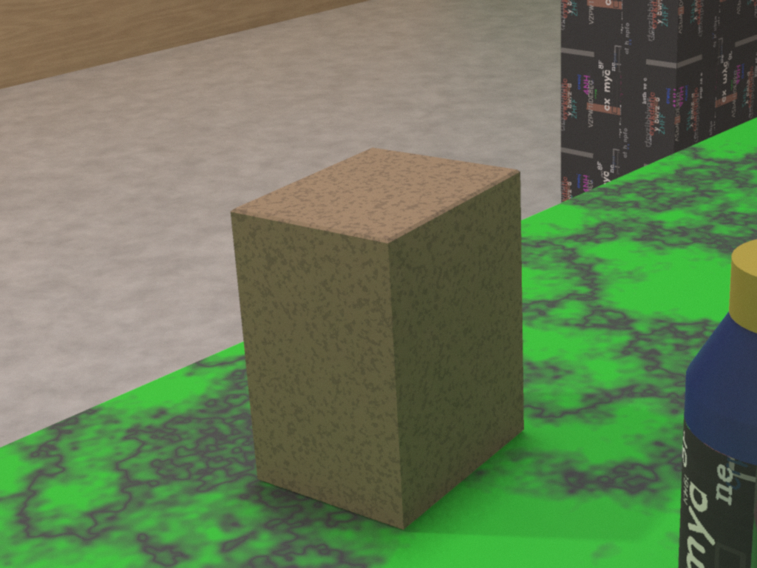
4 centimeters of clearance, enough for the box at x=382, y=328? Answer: No
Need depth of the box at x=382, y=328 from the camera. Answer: About 35.4 centimeters
